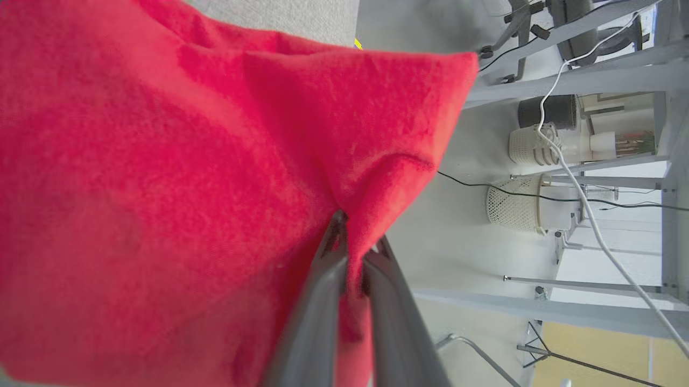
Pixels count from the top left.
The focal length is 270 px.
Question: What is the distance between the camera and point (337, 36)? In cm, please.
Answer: Roughly 22.9 cm.

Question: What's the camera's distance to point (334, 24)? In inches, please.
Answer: It's 9.0 in away.

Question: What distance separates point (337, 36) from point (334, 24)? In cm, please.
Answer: Straight line: 1.1 cm.

